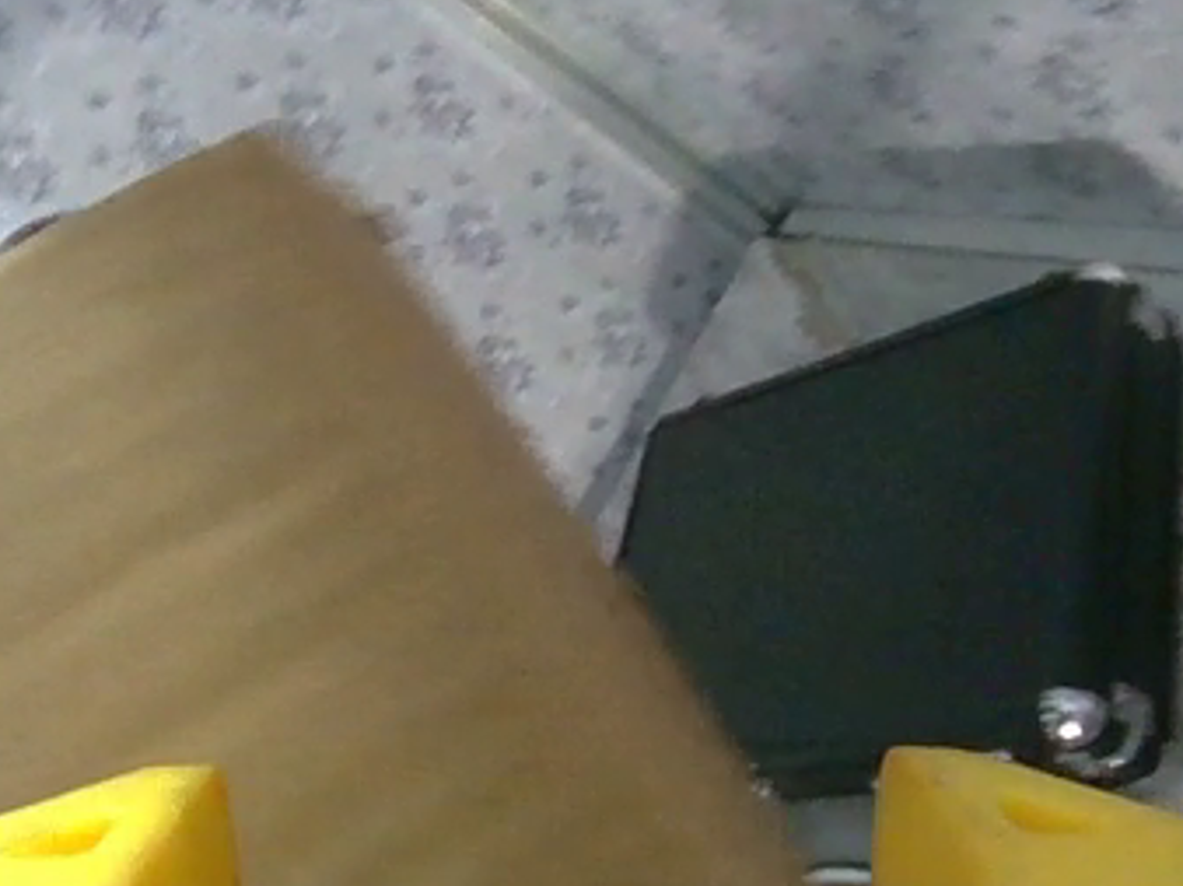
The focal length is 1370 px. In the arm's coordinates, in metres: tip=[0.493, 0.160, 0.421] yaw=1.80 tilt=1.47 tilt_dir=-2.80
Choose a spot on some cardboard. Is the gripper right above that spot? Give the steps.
Cardboard: at (173, 492)
Where the gripper would land: below the image
Gap right in the image ≈ -0.030 m
Gap up in the image ≈ 0.042 m
Image right, in the arm's axes = (cos(yaw), sin(yaw)) = (cos(1.80), sin(1.80)) = (-0.227, 0.974)
Image up, in the arm's axes = (-sin(yaw), cos(yaw)) = (-0.974, -0.227)
Move = gap right × image right + gap up × image up = -0.030 × (-0.227, 0.974) + 0.042 × (-0.974, -0.227) = (-0.034, -0.039) m
Goal = tip + move = (0.493, 0.160) + (-0.034, -0.039) = (0.459, 0.121) m
Length of the move = √((-0.034)² + (-0.039)²) = 0.052 m
Lined up (within 0.02 m)? 0.052 ≥ 0.02, so no
